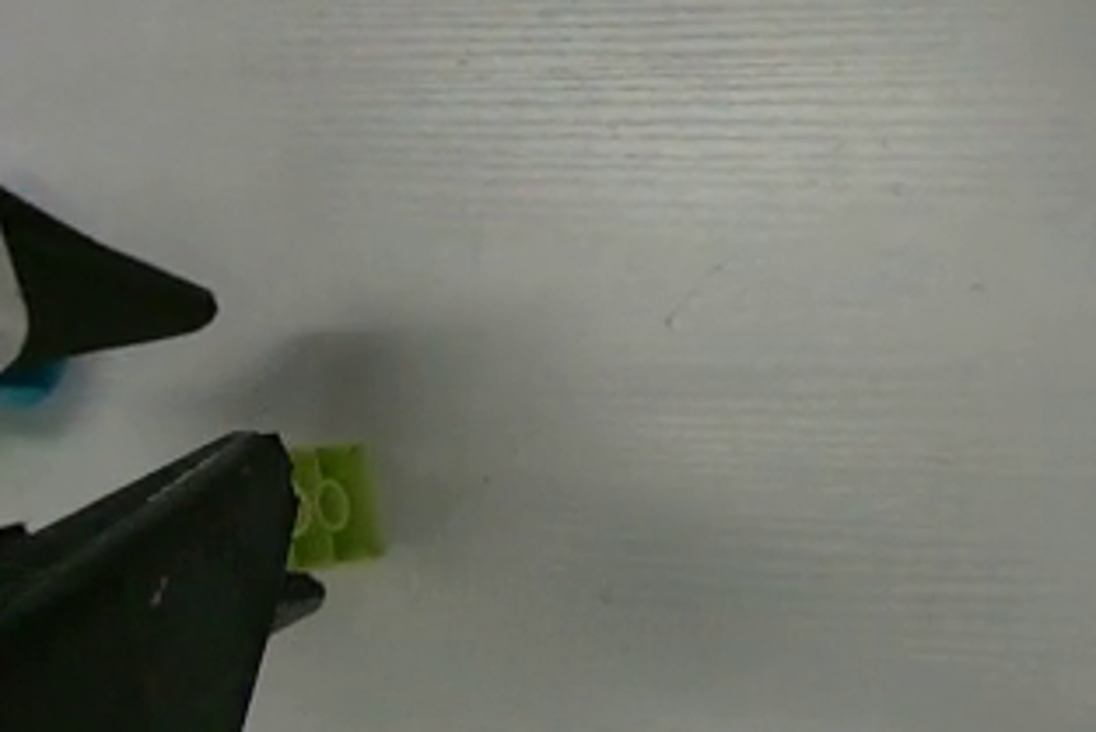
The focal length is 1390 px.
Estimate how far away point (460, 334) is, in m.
0.356
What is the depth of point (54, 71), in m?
0.413
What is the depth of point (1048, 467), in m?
0.301
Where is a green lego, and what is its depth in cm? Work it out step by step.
Pixel: (337, 502)
Endpoints: (337, 446), (337, 562)
Size in pixels = 562 - 446 = 116 px
Actual size: about 2.9 cm
Distance = focal length * actual size / size in pixels = 1390 * 2.9 / 116 = 34.8 cm
